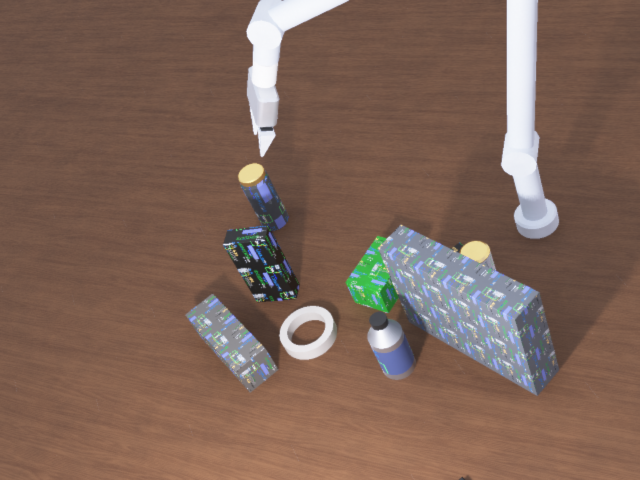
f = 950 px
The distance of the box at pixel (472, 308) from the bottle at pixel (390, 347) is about 18 cm.
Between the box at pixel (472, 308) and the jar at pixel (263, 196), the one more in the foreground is the box.
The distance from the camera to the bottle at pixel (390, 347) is 158 cm.
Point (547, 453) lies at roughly 147 cm from the camera.
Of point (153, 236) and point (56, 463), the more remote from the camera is point (153, 236).
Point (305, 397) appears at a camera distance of 169 cm.
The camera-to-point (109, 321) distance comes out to 198 cm.
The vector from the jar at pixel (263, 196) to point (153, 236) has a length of 33 cm.
